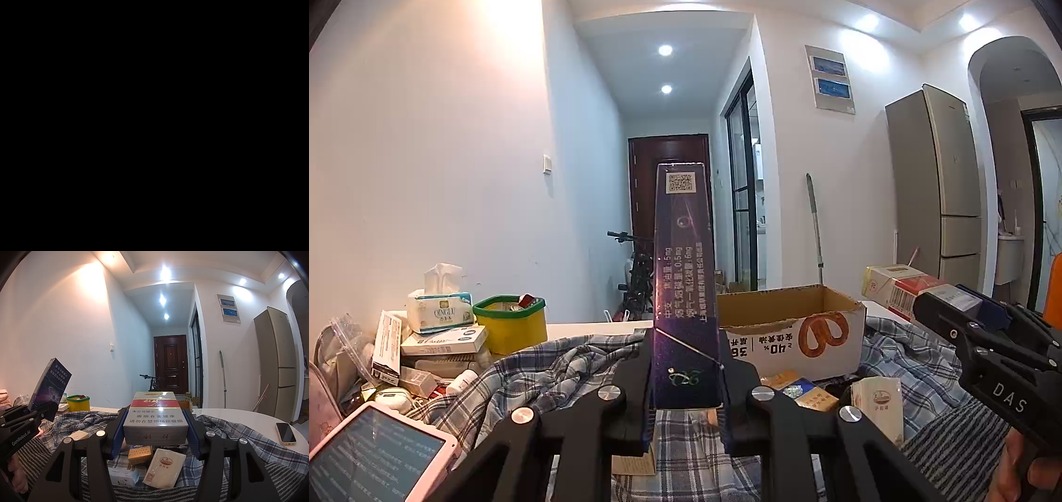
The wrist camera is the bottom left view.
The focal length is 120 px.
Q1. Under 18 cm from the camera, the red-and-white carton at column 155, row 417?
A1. yes

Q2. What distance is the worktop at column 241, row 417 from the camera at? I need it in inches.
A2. 16.0 in

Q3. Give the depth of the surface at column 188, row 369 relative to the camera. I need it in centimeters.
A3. 399.6 cm

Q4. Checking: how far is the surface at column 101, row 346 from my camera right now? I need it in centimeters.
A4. 124.3 cm

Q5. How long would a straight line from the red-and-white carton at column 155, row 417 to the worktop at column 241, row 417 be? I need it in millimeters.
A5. 511 mm

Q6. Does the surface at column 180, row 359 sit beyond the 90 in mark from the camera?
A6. yes

